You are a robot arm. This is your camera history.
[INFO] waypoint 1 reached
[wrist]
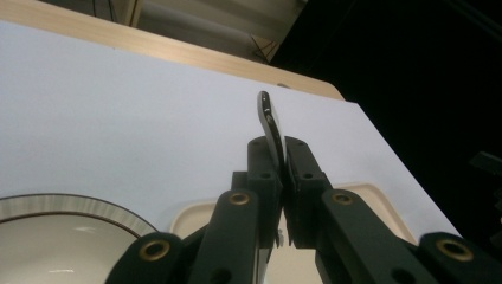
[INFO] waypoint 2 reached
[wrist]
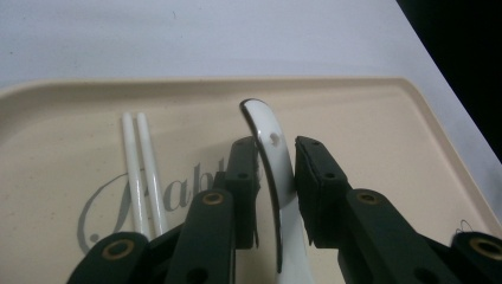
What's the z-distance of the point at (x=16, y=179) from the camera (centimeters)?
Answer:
8.1
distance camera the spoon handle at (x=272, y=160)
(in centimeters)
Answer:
9.0
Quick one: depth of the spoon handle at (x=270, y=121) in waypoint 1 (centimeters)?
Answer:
9.1
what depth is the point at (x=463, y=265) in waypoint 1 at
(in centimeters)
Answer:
5.1
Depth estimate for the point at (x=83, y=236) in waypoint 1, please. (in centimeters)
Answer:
13.9
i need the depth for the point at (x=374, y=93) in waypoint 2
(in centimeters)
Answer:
25.3
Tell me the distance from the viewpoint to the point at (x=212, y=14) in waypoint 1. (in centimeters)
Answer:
153.9
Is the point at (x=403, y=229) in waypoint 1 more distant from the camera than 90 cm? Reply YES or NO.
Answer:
NO.
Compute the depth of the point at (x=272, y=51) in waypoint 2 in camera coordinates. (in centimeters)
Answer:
19.2
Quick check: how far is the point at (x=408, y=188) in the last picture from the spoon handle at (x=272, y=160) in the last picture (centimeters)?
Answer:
18.5
